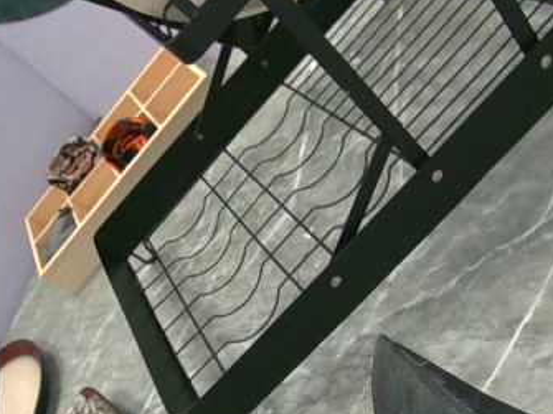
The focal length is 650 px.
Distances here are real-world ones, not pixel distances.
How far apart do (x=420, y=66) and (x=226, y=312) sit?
0.27 metres

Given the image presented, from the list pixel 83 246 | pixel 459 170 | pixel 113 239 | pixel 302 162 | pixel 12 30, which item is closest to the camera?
pixel 459 170

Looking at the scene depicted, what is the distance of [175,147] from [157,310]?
16.7 centimetres

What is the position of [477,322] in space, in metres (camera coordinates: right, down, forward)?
(0.128, 0.075, 0.425)

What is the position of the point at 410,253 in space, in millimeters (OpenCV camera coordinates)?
(97, 35, 490)

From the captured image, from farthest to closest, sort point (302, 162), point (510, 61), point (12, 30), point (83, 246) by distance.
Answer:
point (12, 30), point (83, 246), point (302, 162), point (510, 61)

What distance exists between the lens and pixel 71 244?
749 millimetres

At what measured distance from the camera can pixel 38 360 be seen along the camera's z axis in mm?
728

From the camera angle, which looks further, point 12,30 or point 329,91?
point 12,30

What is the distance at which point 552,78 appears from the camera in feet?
1.46

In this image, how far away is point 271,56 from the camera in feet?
2.16

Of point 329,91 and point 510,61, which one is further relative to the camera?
point 329,91

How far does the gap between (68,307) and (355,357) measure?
17.40 inches

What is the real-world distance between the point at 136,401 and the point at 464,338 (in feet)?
1.06

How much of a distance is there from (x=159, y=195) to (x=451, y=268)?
1.065 ft

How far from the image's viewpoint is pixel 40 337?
78.4cm

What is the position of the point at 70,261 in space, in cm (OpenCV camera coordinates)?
(-24.9, 6.5, 75.8)

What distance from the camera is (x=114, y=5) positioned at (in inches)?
13.79

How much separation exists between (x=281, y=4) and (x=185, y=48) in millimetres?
53

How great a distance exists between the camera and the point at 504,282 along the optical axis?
0.43 metres

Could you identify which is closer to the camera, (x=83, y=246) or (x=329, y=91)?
(x=329, y=91)

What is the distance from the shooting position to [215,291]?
581 millimetres

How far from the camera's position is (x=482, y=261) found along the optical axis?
44.8cm
